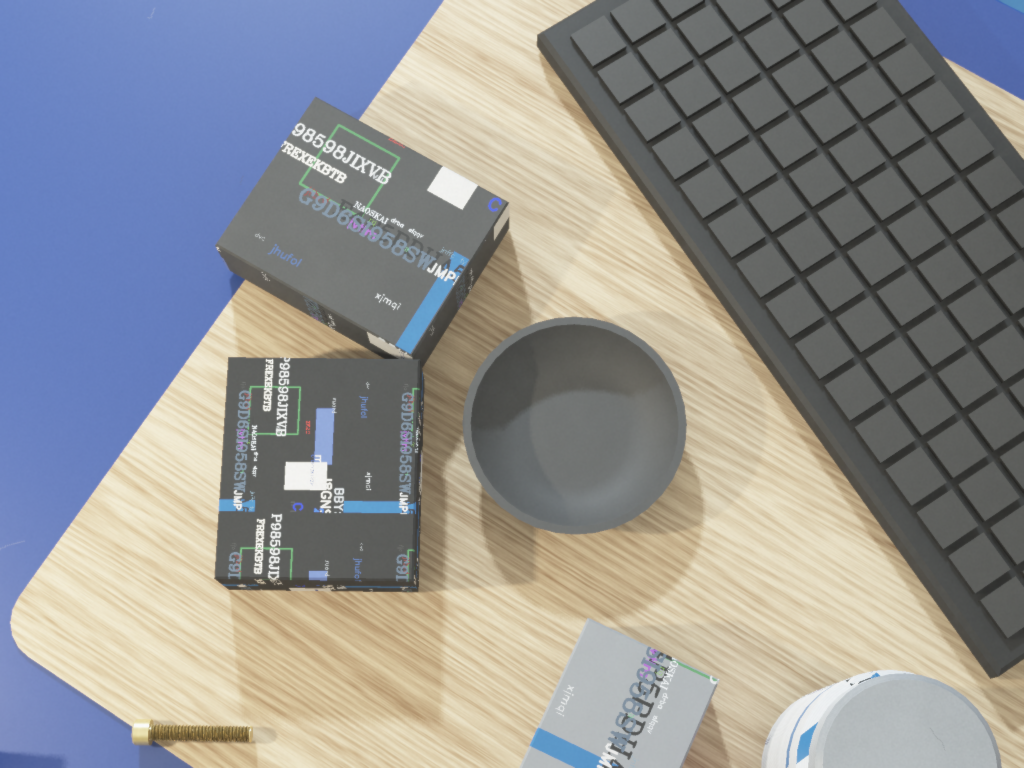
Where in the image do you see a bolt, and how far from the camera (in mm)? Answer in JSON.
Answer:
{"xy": [187, 733], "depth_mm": 558}

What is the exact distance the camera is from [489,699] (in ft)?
1.862

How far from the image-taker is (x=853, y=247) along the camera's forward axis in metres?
0.598

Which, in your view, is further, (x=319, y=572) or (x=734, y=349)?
(x=734, y=349)

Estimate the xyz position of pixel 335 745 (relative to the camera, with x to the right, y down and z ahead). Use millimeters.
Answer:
(-64, 130, 563)

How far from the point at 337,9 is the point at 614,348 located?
0.186m

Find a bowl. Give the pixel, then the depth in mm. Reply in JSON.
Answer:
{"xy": [574, 425], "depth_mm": 590}

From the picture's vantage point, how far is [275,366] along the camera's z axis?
56.8 centimetres

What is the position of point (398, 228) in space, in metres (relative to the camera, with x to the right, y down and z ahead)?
(-0.042, -0.058, 0.584)

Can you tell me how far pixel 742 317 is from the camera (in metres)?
0.592

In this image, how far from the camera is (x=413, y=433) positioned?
562mm

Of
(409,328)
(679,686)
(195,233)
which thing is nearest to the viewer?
(679,686)

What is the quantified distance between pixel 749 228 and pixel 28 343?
0.922 feet

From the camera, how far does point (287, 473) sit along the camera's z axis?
558mm

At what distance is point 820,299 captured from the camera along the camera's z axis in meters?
0.591

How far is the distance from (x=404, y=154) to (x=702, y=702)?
230 millimetres

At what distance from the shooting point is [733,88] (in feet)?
2.008

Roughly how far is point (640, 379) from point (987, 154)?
163mm

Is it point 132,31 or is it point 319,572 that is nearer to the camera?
point 319,572
